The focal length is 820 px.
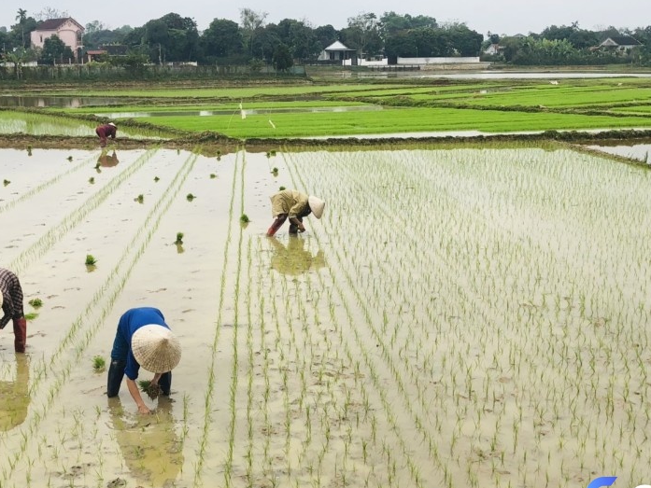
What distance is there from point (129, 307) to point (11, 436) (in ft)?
7.68

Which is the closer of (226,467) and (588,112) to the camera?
(226,467)

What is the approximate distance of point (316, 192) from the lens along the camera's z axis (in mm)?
12203

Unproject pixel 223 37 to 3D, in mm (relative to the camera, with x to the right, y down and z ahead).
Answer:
(-7344, -14889, 59394)

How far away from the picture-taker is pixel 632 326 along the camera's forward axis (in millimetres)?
6336

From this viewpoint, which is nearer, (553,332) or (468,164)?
(553,332)

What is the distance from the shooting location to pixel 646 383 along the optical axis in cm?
527

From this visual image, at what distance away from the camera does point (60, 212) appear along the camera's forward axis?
11.4 metres

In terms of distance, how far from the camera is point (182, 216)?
11.0 meters

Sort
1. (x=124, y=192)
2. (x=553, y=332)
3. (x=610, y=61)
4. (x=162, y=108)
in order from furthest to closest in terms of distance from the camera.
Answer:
(x=610, y=61), (x=162, y=108), (x=124, y=192), (x=553, y=332)

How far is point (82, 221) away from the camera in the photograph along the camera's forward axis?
35.4 feet

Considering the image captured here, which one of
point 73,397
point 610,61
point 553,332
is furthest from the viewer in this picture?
point 610,61

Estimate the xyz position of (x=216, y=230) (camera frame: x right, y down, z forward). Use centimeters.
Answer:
(-134, -16, 1007)

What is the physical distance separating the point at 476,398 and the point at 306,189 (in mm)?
7635

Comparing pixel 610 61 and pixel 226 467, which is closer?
pixel 226 467

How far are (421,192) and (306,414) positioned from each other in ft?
24.7

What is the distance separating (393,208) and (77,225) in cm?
412

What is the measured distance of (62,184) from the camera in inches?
543

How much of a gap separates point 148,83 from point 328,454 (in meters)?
46.4

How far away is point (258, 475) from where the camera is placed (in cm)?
427

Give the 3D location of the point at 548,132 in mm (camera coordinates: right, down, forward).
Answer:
(5082, -2552, 18759)

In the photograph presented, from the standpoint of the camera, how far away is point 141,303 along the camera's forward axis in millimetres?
7181

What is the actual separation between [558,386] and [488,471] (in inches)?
47.6
